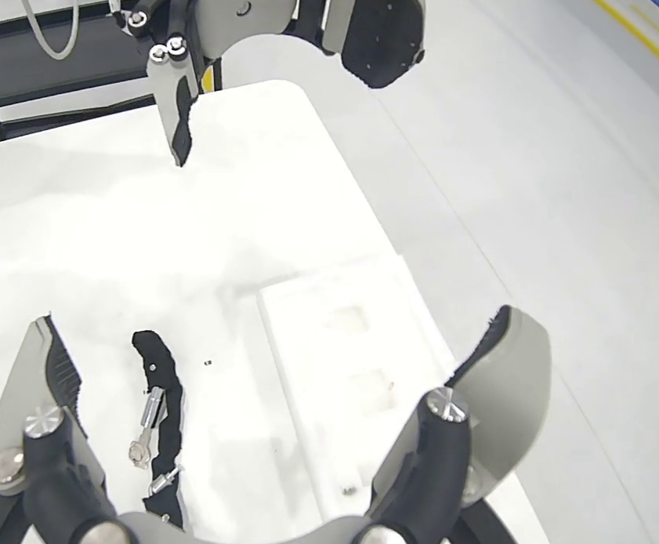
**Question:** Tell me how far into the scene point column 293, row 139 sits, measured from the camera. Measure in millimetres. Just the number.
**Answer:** 655

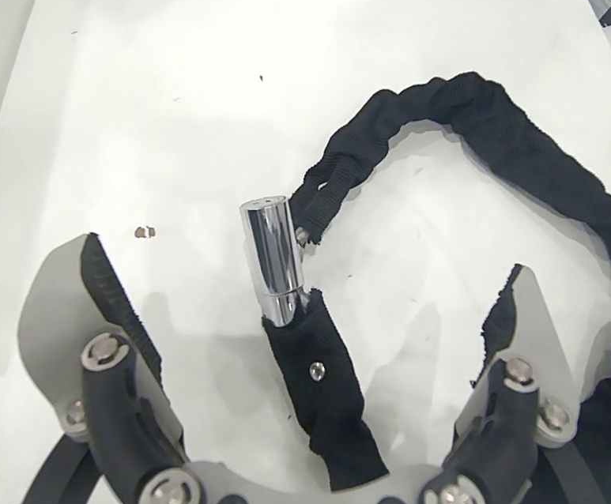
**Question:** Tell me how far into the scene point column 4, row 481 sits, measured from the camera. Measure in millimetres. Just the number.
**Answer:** 143

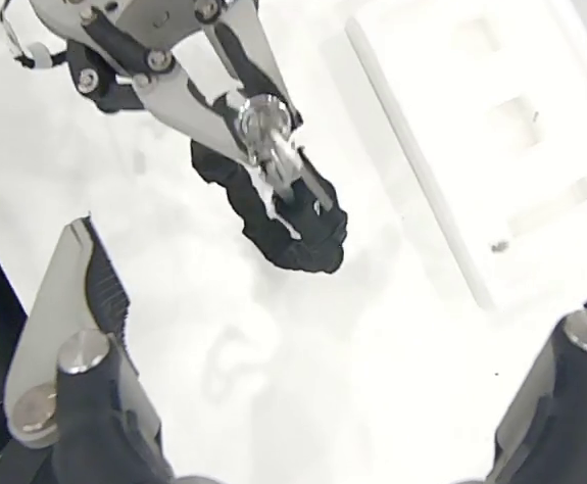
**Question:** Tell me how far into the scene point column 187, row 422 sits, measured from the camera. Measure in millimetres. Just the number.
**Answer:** 464

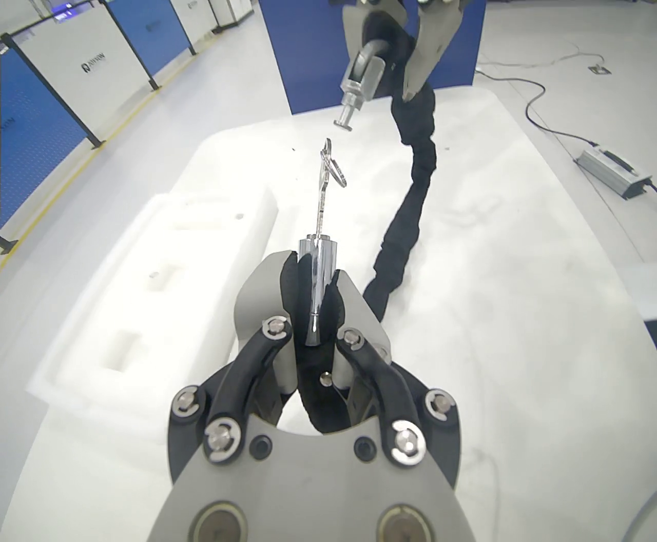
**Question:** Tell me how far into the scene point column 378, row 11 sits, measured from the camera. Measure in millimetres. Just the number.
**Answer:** 129

